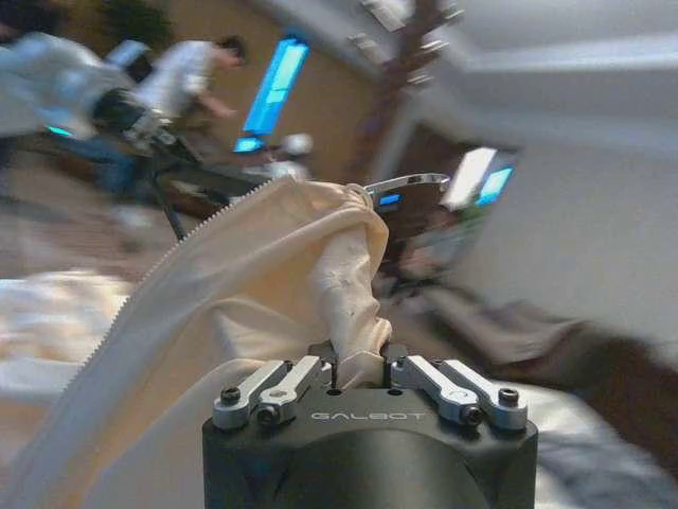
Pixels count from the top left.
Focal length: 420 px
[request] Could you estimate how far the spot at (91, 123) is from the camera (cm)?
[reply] About 49.4 cm.
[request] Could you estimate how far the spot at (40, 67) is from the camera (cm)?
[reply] About 49.0 cm.
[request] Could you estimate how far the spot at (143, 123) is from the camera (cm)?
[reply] About 46.1 cm.
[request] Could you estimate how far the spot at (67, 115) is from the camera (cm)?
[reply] About 49.6 cm.
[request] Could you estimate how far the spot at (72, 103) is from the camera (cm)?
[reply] About 48.9 cm.
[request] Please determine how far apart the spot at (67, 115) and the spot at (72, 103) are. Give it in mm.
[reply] About 17 mm.
